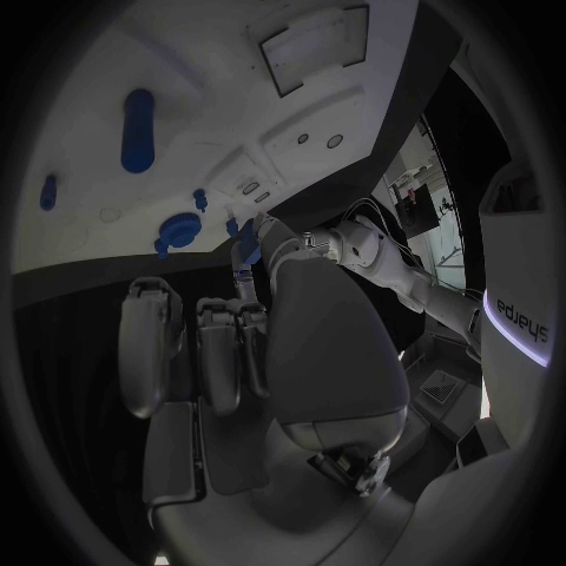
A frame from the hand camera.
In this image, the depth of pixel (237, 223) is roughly twenty-eight centimetres.
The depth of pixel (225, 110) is nine centimetres.
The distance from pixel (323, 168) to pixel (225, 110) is eighteen centimetres.
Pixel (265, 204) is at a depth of twenty-six centimetres.
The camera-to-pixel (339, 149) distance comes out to eighteen centimetres.
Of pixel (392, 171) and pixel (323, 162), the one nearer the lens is pixel (323, 162).
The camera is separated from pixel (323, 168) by twenty-two centimetres.
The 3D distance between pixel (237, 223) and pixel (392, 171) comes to one hundred fifty centimetres.
